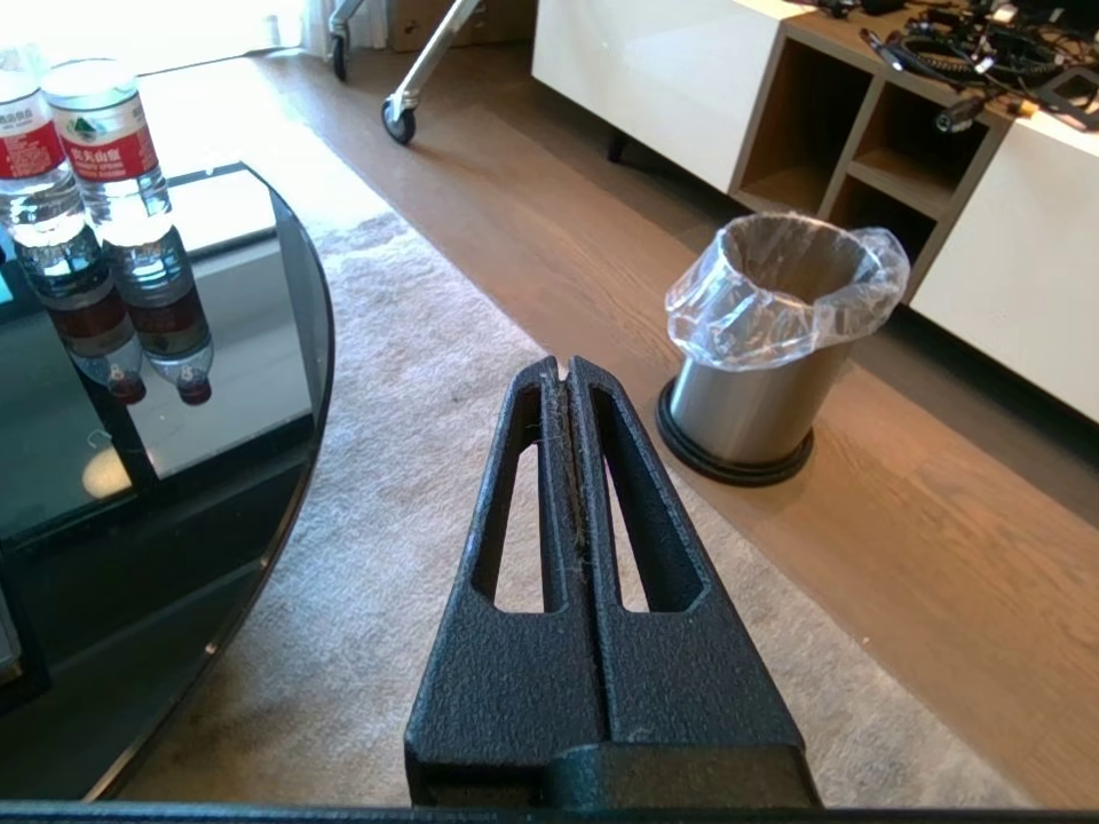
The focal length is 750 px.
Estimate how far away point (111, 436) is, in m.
0.468
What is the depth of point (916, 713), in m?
0.840
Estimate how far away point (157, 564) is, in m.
0.408
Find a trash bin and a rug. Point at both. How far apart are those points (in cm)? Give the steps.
Trash bin: at (729, 402), depth: about 98.3 cm
Rug: at (282, 736), depth: about 78.4 cm
Offset across the image: about 64.1 cm
Depth offset = 98.3 - 78.4 = 19.9 cm
Distance = sqrt(offset across the image^2 + depth offset^2) = sqrt(64.1^2 + 19.9^2) = 67.1 cm
